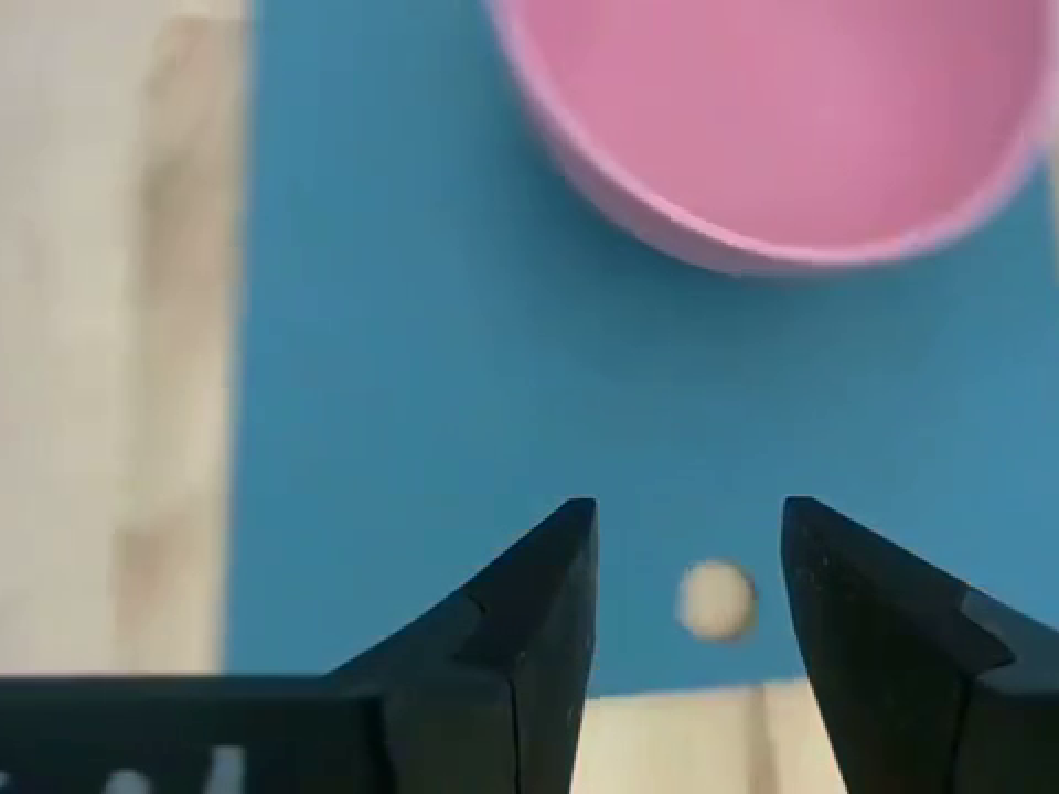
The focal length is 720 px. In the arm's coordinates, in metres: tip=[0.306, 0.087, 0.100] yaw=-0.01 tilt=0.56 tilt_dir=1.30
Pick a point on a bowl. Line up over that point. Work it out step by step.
Bowl: pixel (779, 111)
Spot straight below the gripper: (604, 527)
Error right in the image ≈ 0.054 m
Error up in the image ≈ 0.136 m
Image right, in the arm's axes = (cos(yaw), sin(yaw)) = (cos(-0.01), sin(-0.01)) = (1.000, -0.010)
Image up, in the arm's axes = (-sin(yaw), cos(yaw)) = (0.010, 1.000)
Move = error right · image right + error up · image up = 0.054 · (1.000, -0.010) + 0.136 · (0.010, 1.000) = (0.055, 0.135) m
Goal = tip + move = (0.306, 0.087) + (0.055, 0.135) = (0.361, 0.222) m
Distance to move = √(0.055² + 0.135²) = 0.146 m
Already lined up (within 0.02 m)? 0.146 ≥ 0.02, so no
